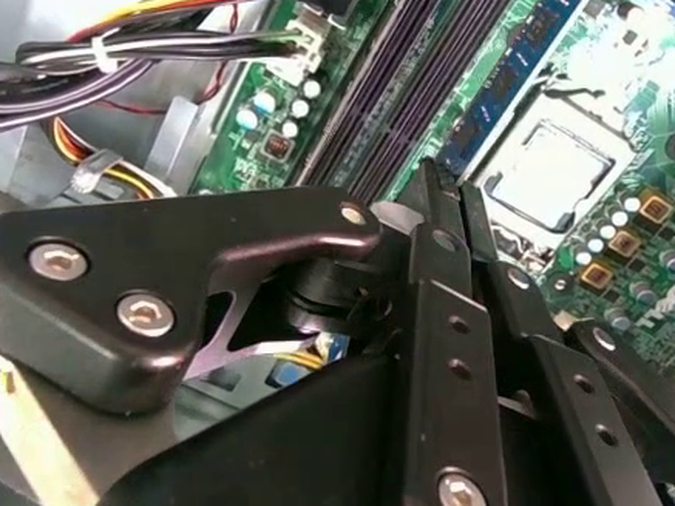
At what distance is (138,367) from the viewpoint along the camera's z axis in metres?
0.071

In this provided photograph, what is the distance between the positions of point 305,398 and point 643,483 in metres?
0.046

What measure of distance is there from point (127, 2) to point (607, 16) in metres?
0.177

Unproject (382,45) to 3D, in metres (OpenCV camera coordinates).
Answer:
(0.016, -0.072, 0.210)

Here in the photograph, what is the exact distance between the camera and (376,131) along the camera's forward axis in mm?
230

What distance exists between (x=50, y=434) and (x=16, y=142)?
0.536 ft

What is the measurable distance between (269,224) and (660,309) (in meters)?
0.222

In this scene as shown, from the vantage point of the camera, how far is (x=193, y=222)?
0.096 meters

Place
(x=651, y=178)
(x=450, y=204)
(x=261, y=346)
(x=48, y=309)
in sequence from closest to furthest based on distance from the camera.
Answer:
(x=48, y=309), (x=261, y=346), (x=450, y=204), (x=651, y=178)

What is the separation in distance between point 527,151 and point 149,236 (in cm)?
17.2

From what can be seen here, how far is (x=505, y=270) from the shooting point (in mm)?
129

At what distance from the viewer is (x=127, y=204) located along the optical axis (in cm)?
9.3

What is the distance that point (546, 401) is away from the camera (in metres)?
0.090

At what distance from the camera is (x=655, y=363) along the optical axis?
0.276 m

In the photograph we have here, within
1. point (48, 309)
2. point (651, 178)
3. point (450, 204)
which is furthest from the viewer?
point (651, 178)

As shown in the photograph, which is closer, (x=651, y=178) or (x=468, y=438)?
(x=468, y=438)

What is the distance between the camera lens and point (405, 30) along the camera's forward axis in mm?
207

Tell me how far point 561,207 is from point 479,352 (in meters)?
0.163

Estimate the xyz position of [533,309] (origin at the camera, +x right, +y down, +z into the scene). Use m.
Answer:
(0.039, 0.011, 0.119)

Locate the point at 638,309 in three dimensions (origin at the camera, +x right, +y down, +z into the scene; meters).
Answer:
(0.134, 0.025, 0.261)

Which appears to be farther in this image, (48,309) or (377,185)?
(377,185)

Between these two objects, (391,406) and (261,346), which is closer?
(391,406)

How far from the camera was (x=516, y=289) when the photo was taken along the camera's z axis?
0.124 meters
